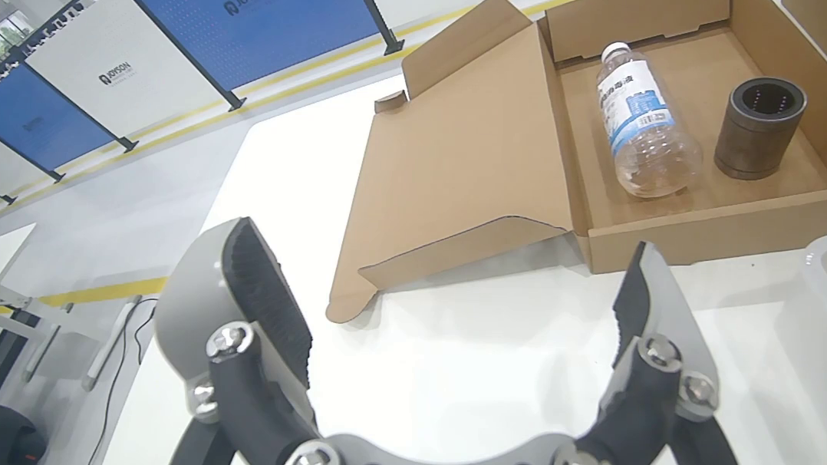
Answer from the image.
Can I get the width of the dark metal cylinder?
About 5.1 cm, judging by the image.
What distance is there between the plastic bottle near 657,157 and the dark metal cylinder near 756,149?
About 7.6 cm apart.
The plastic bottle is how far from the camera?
Depth: 29.2 cm.
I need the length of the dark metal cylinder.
8.3 cm.
